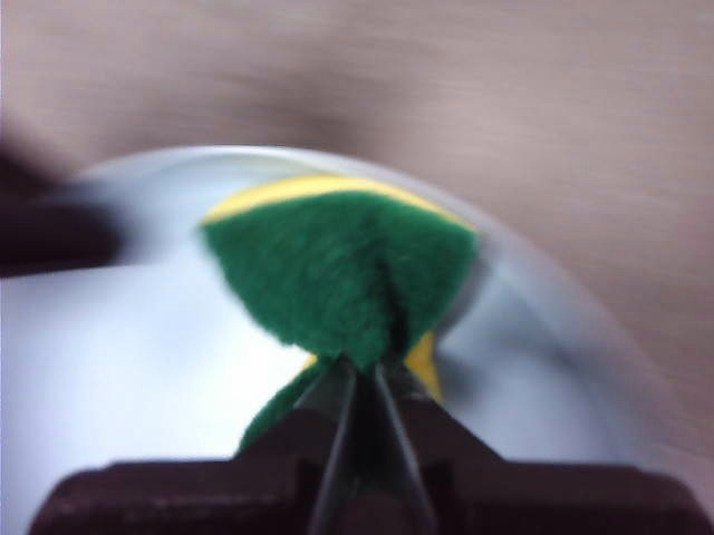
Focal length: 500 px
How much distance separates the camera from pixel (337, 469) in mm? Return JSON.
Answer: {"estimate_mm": 89}
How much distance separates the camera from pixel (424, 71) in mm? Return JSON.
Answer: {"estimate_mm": 306}
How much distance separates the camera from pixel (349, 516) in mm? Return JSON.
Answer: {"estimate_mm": 68}
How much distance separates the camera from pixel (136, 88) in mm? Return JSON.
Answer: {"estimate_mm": 321}
